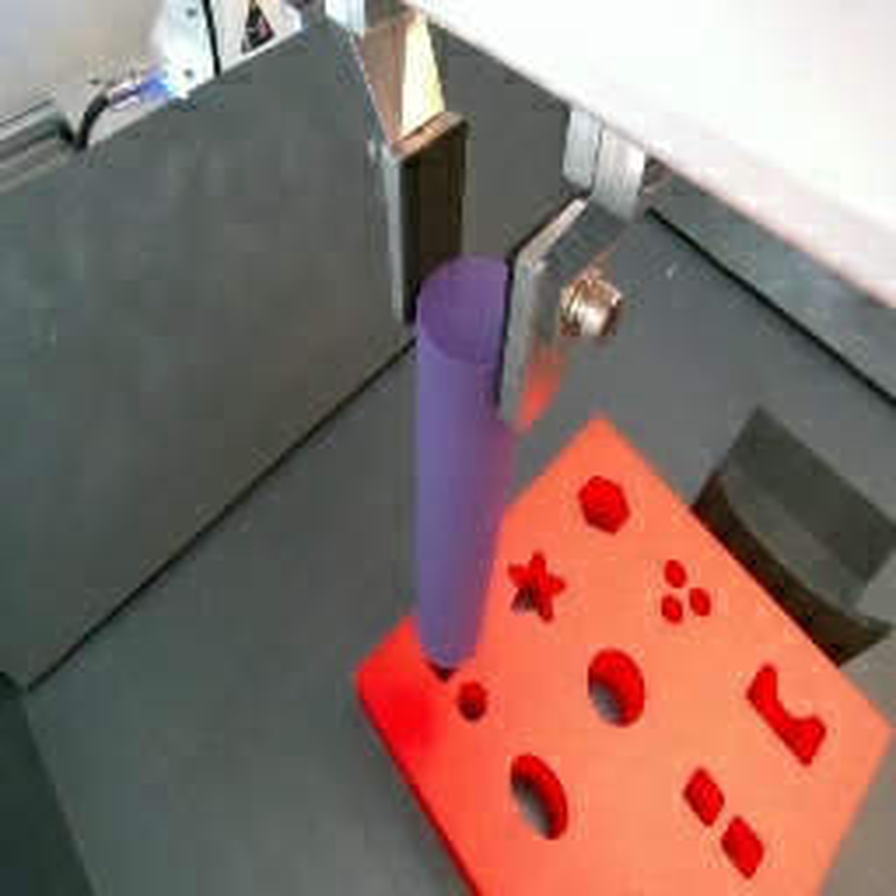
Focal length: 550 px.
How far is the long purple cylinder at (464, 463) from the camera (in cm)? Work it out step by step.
Actual size ≈ 3.0 cm
Endpoints: (418, 462), (509, 464)
Size in pixels = sqrt((509 - 418)^2 + (464 - 462)^2) = 91 px
Depth = focal length * actual size / size in pixels = 550 * 3.0 / 91 = 18.1 cm
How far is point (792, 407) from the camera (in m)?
0.480
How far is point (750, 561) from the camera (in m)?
0.379
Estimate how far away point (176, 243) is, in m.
0.391
